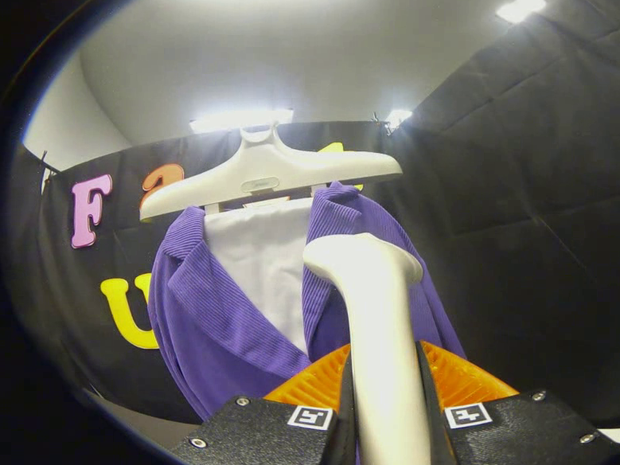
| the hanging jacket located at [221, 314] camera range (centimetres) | 25.1 |
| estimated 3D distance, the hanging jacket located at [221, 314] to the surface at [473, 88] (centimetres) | 87.3 |
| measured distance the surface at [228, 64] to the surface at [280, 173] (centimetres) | 238.5 |
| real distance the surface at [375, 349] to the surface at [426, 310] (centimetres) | 19.9 |
